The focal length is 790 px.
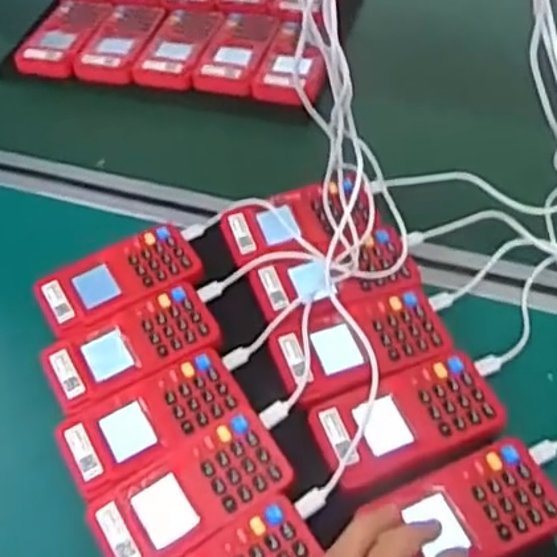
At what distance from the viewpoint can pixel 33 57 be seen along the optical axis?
79.1cm

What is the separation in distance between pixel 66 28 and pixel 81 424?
1.565 ft

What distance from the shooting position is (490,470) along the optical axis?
1.605 feet

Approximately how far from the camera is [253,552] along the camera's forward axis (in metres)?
0.46

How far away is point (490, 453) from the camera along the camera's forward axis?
1.627ft

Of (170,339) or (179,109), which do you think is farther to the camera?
(179,109)

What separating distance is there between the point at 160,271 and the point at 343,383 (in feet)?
0.56

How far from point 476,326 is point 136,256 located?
0.876ft

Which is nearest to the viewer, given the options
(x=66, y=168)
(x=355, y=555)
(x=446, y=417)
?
(x=355, y=555)

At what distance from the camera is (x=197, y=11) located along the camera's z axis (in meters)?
0.83

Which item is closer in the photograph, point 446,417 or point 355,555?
point 355,555

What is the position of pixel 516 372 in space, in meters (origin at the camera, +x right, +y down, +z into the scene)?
(0.176, 0.069, 0.587)

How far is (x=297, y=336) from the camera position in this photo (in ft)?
1.82

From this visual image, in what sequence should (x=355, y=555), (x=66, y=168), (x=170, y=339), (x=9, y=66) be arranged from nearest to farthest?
(x=355, y=555)
(x=170, y=339)
(x=66, y=168)
(x=9, y=66)

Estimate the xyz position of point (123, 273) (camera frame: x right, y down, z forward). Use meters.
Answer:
(-0.119, -0.005, 0.604)

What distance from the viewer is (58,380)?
545 millimetres

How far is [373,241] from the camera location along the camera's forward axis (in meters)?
0.61

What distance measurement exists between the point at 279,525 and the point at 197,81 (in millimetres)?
452

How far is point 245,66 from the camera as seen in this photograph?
75.5cm

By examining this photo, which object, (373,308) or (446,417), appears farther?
(373,308)

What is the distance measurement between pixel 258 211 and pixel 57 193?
19.4 centimetres

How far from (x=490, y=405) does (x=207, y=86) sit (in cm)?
41.7

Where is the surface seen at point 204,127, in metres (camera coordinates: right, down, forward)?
(-0.081, -0.165, 0.850)
